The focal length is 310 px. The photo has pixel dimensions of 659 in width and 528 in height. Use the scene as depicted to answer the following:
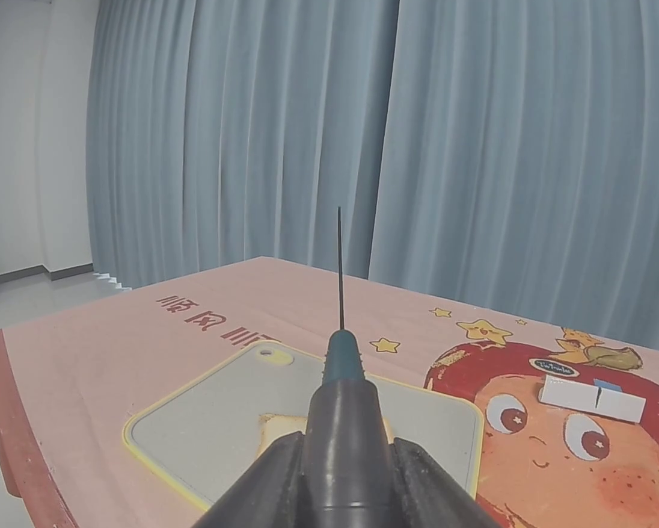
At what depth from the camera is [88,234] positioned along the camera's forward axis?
8.883 ft

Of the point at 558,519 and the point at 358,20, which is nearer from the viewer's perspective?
the point at 558,519

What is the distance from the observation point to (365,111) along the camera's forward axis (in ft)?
3.323

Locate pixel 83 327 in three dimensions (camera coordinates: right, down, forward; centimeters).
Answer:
(-32.6, 7.9, 34.7)

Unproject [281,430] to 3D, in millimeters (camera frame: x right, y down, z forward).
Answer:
(-37, 123, 213)

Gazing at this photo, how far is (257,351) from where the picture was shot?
0.335 m

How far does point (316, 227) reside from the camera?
1.224 m

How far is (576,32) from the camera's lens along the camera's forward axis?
2.101ft

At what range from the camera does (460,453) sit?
0.199m

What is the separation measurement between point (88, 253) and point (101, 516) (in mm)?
3480

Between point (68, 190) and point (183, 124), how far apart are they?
1877 millimetres

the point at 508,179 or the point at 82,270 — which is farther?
the point at 82,270

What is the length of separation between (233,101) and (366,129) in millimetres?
768

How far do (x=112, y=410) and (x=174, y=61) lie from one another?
2.056m

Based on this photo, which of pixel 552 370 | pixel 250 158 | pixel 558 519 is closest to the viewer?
pixel 558 519

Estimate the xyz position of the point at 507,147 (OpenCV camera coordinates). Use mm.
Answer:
(536, -361, 835)

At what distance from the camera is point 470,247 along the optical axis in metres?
0.983

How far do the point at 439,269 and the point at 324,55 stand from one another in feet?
2.973

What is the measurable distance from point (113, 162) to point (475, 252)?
262.7 centimetres

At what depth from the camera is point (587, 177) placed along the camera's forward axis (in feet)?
2.358

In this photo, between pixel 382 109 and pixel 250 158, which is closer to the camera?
pixel 382 109

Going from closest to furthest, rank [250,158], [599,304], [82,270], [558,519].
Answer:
[558,519]
[599,304]
[250,158]
[82,270]

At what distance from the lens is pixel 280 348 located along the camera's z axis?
346 millimetres
